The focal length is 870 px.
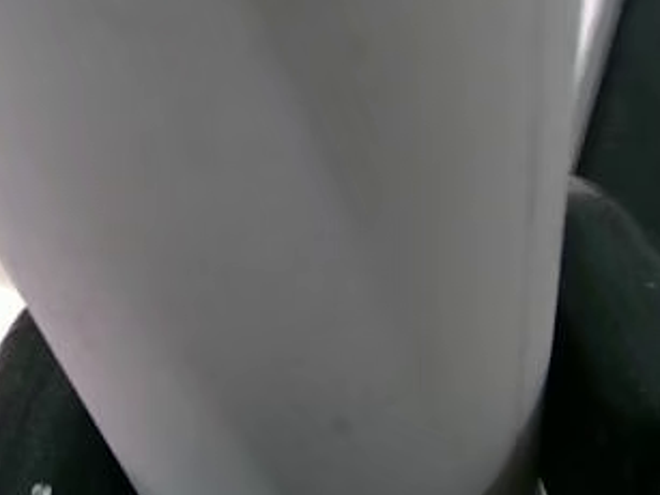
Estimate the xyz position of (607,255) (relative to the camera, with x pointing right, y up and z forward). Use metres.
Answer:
(0.021, 0.000, 0.070)

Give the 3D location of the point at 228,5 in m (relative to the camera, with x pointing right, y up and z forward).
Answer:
(-0.006, 0.014, 0.050)

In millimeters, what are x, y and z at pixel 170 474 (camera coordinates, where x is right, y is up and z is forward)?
(-11, -16, 61)

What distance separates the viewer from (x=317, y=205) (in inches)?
2.26

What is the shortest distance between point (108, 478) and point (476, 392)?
0.027 meters

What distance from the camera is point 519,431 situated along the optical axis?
2.59 inches

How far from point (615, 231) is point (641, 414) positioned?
1.8 centimetres

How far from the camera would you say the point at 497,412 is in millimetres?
62

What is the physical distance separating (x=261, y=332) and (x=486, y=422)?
0.018 meters

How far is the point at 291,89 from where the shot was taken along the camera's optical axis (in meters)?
0.054

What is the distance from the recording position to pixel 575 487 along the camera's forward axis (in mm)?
68

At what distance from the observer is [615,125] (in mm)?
236

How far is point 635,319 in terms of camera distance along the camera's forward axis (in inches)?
2.53

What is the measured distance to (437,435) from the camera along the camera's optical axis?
0.197 feet

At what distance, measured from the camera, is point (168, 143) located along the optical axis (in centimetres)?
5.5
